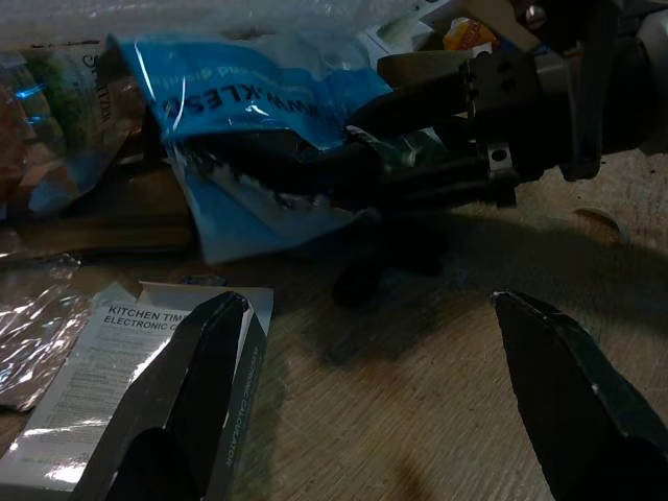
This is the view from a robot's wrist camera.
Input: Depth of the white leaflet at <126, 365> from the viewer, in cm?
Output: 15.8
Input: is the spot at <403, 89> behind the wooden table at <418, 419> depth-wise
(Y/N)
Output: Y.
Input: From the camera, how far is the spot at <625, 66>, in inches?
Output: 6.4
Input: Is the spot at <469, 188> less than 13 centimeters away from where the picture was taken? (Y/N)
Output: N.
